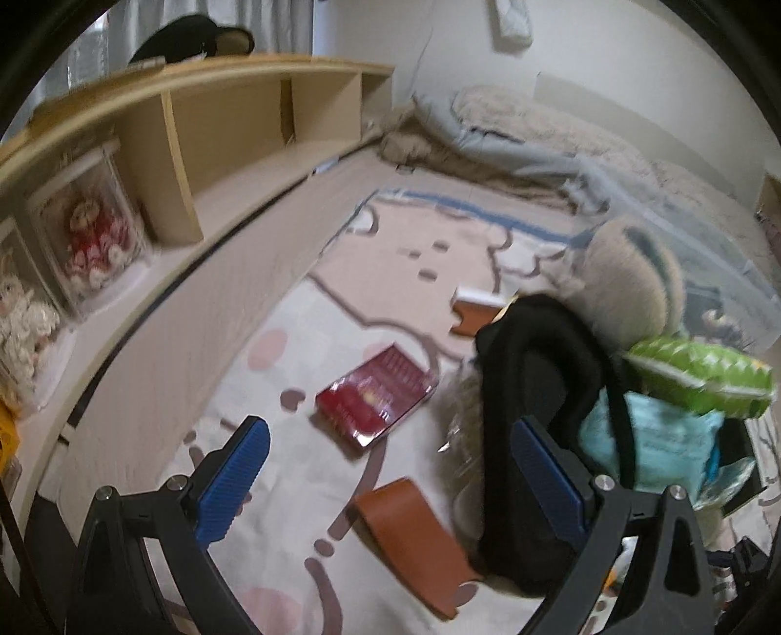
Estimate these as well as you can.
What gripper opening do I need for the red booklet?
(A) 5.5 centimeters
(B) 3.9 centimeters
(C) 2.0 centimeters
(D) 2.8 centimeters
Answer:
A
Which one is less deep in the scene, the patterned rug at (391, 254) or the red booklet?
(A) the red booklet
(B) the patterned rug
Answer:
A
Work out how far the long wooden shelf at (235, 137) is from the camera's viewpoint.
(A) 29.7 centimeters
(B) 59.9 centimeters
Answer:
B
